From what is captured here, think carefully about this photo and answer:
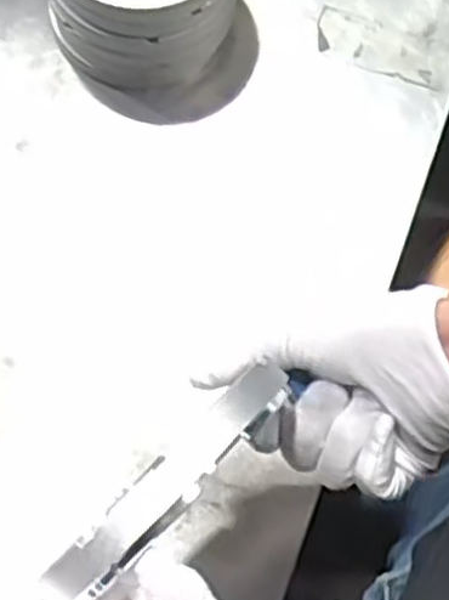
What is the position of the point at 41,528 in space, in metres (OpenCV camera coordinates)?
(-0.120, 0.149, 0.574)

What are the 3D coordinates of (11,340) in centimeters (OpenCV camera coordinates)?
(-15.3, 2.8, 61.3)

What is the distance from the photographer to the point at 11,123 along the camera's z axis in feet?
2.19

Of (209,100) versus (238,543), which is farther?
(209,100)

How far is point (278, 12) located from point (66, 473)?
0.40 m

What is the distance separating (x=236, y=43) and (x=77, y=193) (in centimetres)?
18.3

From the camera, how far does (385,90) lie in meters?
0.67

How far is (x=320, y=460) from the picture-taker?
39.3cm

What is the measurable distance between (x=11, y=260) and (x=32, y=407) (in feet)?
0.37

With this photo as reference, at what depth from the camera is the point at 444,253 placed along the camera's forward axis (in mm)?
913

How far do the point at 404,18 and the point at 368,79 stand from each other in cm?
7.2

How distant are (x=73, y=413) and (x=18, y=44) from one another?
1.009 feet

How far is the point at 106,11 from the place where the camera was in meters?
0.56

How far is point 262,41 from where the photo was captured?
686 mm

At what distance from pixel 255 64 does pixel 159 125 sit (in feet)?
0.31

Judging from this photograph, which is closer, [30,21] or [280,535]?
[280,535]

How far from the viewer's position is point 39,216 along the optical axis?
649mm

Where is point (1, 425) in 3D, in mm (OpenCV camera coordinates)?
(-154, 86, 596)

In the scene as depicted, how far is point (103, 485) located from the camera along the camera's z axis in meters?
0.58

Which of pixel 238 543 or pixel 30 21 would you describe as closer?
pixel 238 543

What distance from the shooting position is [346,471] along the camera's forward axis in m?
0.39
